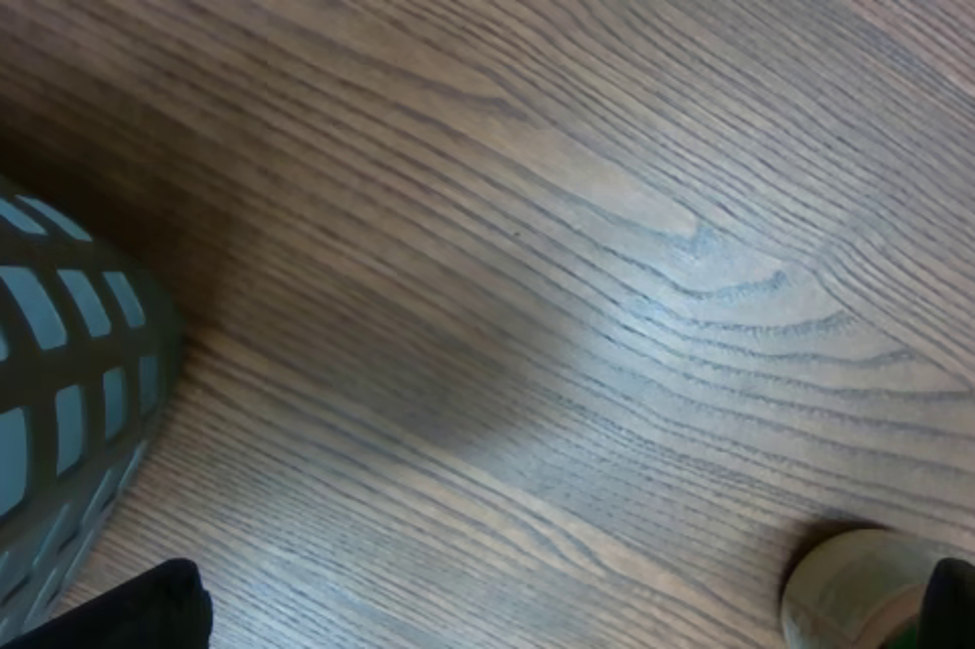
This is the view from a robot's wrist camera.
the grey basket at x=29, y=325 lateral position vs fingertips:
Left by 10.0 centimeters.
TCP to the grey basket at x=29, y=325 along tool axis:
5.1 centimeters.
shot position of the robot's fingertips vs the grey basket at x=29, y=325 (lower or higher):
Lower.
